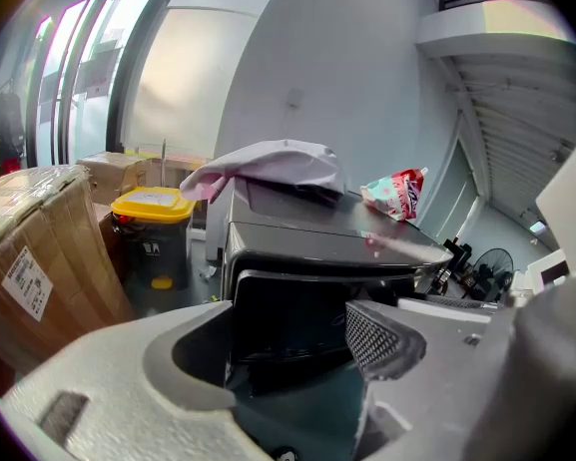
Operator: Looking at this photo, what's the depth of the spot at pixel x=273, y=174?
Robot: ~230 millimeters
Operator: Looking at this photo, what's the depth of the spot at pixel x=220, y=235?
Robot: ~1006 millimeters
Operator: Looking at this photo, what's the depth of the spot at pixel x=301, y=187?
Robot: ~256 millimeters
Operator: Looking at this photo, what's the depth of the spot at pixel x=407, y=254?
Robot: ~141 millimeters
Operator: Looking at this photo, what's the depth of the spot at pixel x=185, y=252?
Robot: ~703 millimeters
